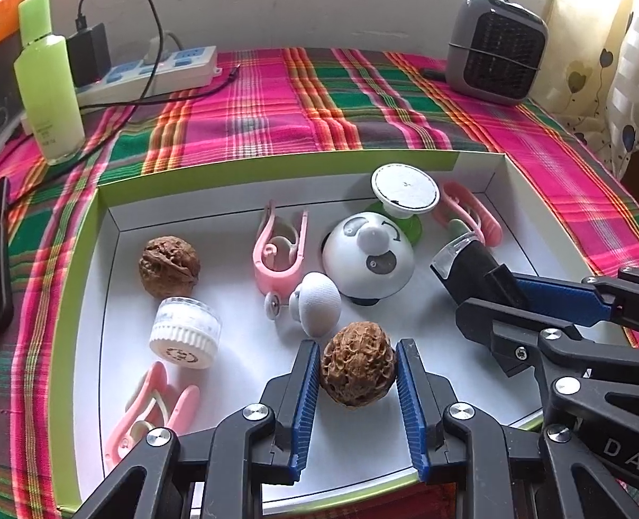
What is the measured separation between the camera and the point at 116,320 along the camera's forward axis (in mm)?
131

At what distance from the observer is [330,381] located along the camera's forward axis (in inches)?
4.05

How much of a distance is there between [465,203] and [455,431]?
0.448 feet

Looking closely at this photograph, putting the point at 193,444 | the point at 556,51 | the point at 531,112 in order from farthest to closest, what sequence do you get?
the point at 556,51 > the point at 531,112 > the point at 193,444

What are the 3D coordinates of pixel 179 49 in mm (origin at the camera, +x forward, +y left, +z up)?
(340, 195, 277)

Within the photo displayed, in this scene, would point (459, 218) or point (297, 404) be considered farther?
point (459, 218)

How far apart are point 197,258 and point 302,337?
57 millimetres

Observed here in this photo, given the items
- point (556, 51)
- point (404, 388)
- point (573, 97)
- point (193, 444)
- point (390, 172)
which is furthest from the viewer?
point (573, 97)

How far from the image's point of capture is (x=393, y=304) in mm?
147

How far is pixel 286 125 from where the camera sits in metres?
0.233

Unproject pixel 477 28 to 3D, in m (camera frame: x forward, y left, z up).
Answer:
(0.253, -0.160, 0.250)

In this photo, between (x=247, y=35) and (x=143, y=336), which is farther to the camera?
(x=247, y=35)

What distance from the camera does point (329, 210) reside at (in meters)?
0.178

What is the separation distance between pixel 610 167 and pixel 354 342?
66.0cm

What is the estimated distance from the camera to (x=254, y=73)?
0.312 m

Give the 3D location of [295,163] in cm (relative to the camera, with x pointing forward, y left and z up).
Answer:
(15.8, 1.3, 4.8)

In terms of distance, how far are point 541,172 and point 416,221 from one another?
0.169m

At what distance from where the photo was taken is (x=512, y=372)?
0.120m

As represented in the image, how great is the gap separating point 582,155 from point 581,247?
7.77 inches

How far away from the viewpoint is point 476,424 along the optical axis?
6.7cm

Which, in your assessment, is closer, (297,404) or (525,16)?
(297,404)

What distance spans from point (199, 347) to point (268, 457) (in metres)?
0.052

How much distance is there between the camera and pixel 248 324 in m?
0.137
